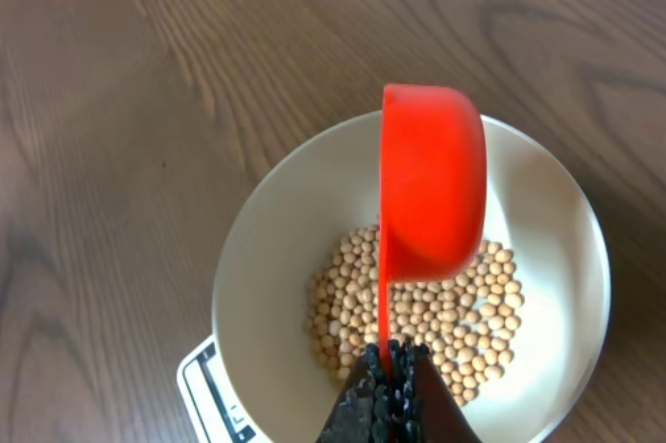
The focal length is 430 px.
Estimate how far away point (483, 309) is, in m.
0.221
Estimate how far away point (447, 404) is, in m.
0.069
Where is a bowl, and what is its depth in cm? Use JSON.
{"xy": [313, 199], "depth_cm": 23.6}
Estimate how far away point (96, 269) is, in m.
0.357
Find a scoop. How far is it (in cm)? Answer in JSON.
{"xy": [433, 164], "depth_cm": 10.5}
